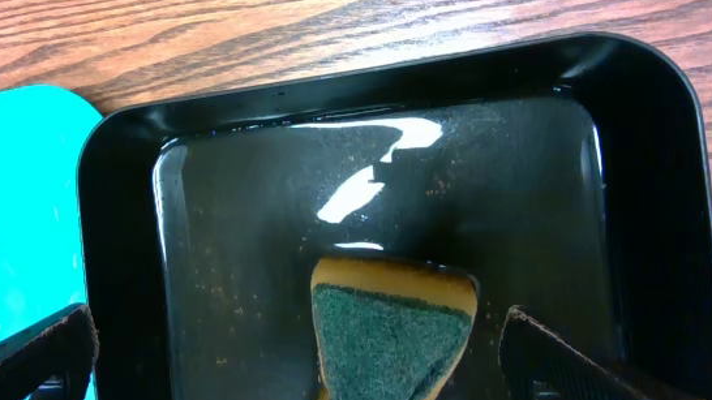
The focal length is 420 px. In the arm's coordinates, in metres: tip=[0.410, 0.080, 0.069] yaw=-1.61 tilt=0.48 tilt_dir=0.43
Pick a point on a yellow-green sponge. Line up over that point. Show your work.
Yellow-green sponge: at (390, 330)
Where the gripper would land: (330, 274)
Error right in the image ≈ 0.021 m
Error up in the image ≈ -0.015 m
Image right, in the arm's axes = (cos(yaw), sin(yaw)) = (cos(-1.61), sin(-1.61)) = (-0.039, -0.999)
Image up, in the arm's axes = (-sin(yaw), cos(yaw)) = (0.999, -0.039)
Move = error right × image right + error up × image up = 0.021 × (-0.039, -0.999) + (-0.015) × (0.999, -0.039) = (-0.016, -0.020) m
Target = tip + move = (0.410, 0.080) + (-0.016, -0.020) = (0.394, 0.060) m
Length of the move = √((-0.016)² + (-0.020)²) = 0.026 m
Lined up before moving (within 0.02 m)? 0.026 ≥ 0.02, so no
